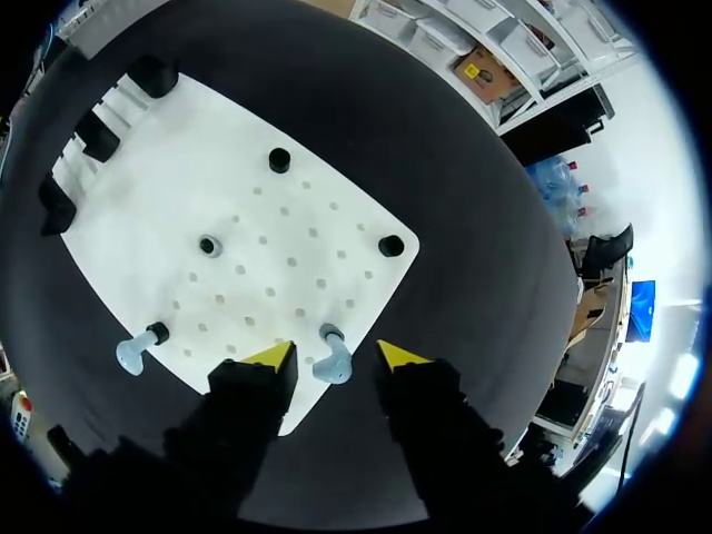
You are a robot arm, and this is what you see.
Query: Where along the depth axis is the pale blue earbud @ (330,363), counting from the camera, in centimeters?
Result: 9.5 cm
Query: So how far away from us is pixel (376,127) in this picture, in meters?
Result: 0.149 m
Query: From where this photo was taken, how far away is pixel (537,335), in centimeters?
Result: 19.5 cm
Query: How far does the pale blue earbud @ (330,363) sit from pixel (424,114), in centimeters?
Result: 19.5 cm
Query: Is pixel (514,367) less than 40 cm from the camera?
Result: yes
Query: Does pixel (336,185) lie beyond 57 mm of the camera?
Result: yes
